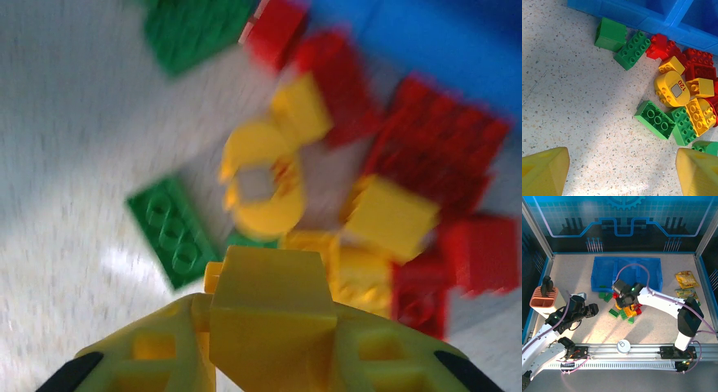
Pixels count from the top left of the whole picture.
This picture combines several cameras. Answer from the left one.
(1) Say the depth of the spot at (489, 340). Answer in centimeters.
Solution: 20.2 centimeters.
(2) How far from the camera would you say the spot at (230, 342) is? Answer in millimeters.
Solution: 72 millimeters.
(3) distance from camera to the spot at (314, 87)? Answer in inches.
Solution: 6.8 inches.
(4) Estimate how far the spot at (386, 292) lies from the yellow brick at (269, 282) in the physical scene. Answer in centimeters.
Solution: 13.0 centimeters.
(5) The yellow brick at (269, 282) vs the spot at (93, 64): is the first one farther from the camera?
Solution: No.
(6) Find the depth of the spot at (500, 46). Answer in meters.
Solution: 0.136 meters.
